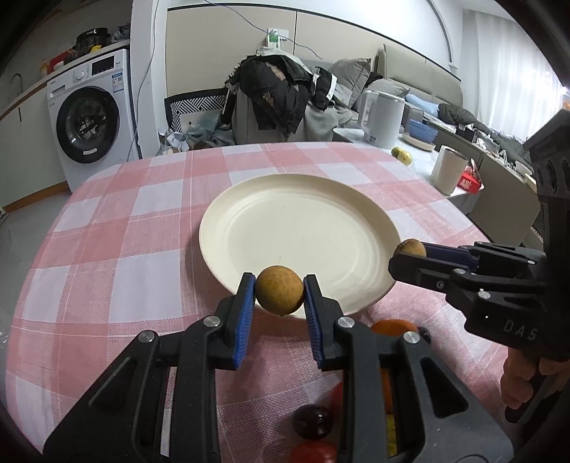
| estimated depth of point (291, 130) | 106.8 cm |
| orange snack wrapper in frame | false |
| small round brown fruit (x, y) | (279, 290) |
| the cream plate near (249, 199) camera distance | 25.5 cm |
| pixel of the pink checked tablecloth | (117, 249) |
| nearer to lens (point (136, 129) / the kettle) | the kettle |
